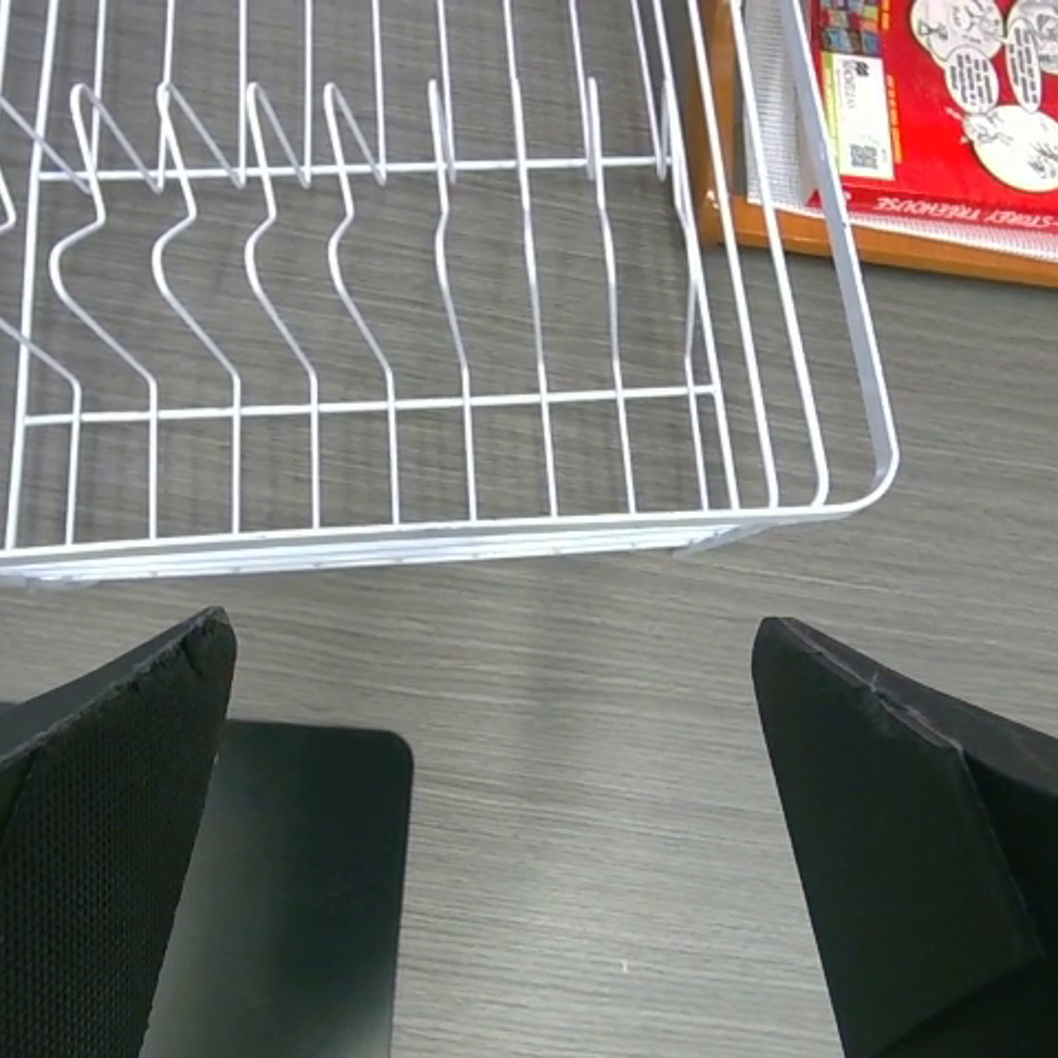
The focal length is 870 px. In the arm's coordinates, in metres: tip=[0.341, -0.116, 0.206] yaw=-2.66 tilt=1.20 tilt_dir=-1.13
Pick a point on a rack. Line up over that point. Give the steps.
Rack: pixel (283, 285)
Where the gripper would land: (463, 740)
Offset right in the picture: about -0.080 m
Offset up in the picture: about 0.190 m
Picture right, in the arm's axes = (cos(yaw), sin(yaw)) = (cos(-2.66), sin(-2.66)) = (-0.886, -0.463)
Picture up, in the arm's axes = (-sin(yaw), cos(yaw)) = (0.463, -0.886)
Move = offset right * picture right + offset up * picture up = -0.080 * (-0.886, -0.463) + 0.190 * (0.463, -0.886) = (0.159, -0.131) m
New position = tip + move = (0.341, -0.116) + (0.159, -0.131) = (0.500, -0.247) m
Length of the move = sqrt(0.159^2 + (-0.131)^2) = 0.206 m
Lined up before moving (within 0.02 m)? 0.206 >= 0.02, so no
